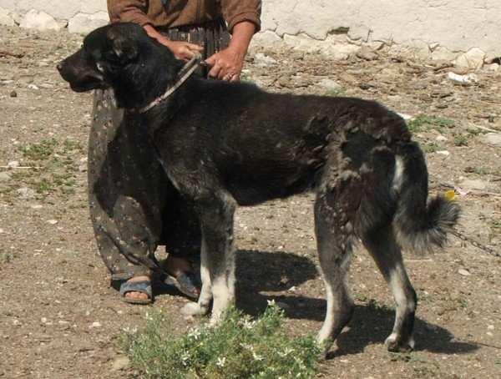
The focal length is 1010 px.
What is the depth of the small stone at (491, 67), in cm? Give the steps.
Edge pixels: (483, 66), (500, 66)
Physical span ≈ 18.2 cm
Span in pixels = 500 − 483 = 17 px
Depth = focal length × physical span ÷ span in pixels = 1010 × 18.2 ÷ 17 = 1081.3 cm
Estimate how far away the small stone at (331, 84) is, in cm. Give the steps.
Edge pixels: (318, 82), (341, 89)
Physical span ≈ 22.7 cm
Span in pixels = √((341 − 318)² + (89 − 82)²) = 24 px
Depth = focal length × physical span ÷ span in pixels = 1010 × 22.7 ÷ 24 = 955.3 cm
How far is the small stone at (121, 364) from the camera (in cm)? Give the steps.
Edge pixels: (111, 363), (129, 363)
Physical span ≈ 8.4 cm
Span in pixels = 129 − 111 = 18 px
Depth = focal length × physical span ÷ span in pixels = 1010 × 8.4 ÷ 18 = 471.3 cm
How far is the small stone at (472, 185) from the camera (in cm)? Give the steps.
Edge pixels: (460, 183), (487, 185)
Physical span ≈ 21.7 cm
Span in pixels = √((487 − 460)² + (185 − 183)²) = 27 px
Depth = focal length × physical span ÷ span in pixels = 1010 × 21.7 ÷ 27 = 811.7 cm
